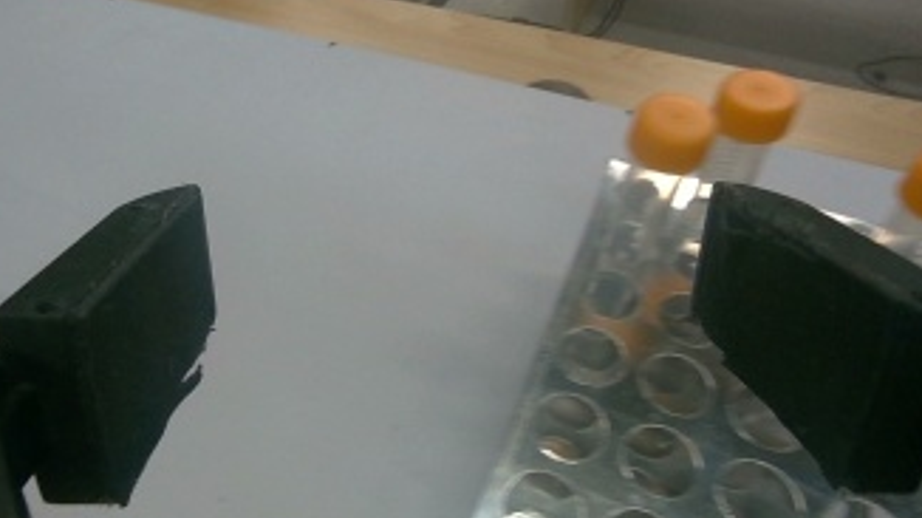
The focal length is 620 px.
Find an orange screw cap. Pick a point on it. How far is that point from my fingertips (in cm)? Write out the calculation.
Where the fingertips would meet: pixel (458, 259), depth ≈ 11.2 cm
Orange screw cap: pixel (756, 103), depth ≈ 16.5 cm
Ahead = object depth − fingertip depth = 16.5 − 11.2 = 5.3 cm
Right of the fingertips ≈ 8.5 cm
Down from the fingertips ≈ -3.9 cm
Total distance = √(ahead² + right² + down²) = √(5.3² + 8.5² + (-3.9)²) = 10.7 cm
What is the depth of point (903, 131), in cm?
37.2
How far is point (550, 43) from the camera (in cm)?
45.1
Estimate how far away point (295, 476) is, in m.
0.230
